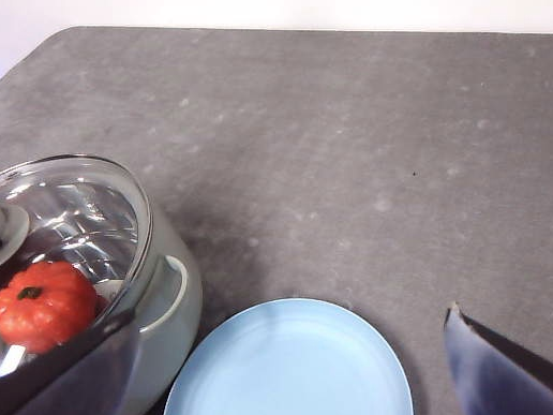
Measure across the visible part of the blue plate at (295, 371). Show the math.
Actual size ~ 19.6 cm
Opposite edges: (170, 393), (409, 393)
Size in the image = 409 - 170 = 239 px
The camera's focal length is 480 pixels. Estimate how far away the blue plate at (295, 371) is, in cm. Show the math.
Distance = focal length * actual size / size in the image = 480 * 19.6 / 239 = 39.4 cm
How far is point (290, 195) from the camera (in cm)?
55.6
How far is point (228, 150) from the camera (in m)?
0.630
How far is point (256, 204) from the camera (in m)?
0.558
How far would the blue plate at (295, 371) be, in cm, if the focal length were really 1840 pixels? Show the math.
Distance = focal length * actual size / size in the image = 1840 * 19.6 / 239 = 150.9 cm
